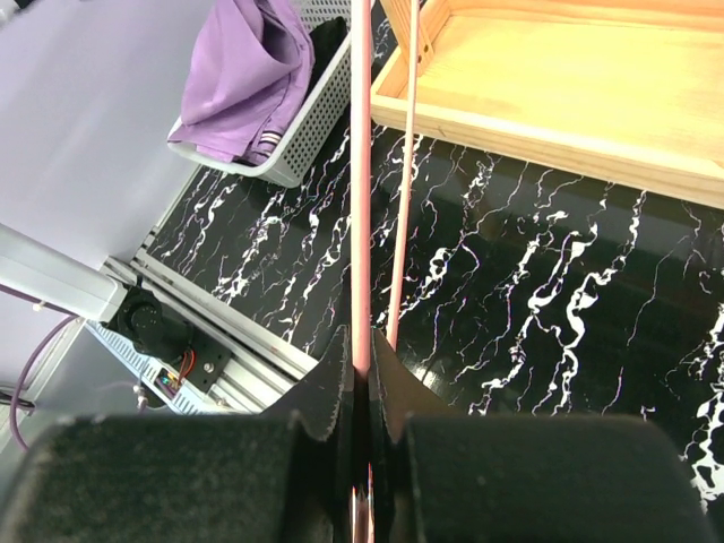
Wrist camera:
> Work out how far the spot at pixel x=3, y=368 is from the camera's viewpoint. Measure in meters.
Approximately 0.78 meters.
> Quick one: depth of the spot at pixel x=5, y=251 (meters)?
It's 0.45 meters away.
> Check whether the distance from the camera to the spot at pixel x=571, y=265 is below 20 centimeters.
No.
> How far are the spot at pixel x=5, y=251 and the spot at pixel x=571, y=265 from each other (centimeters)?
roughly 60 centimeters
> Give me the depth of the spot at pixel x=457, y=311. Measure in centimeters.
About 53 centimeters from the camera.
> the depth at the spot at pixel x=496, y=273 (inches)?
21 inches or so.
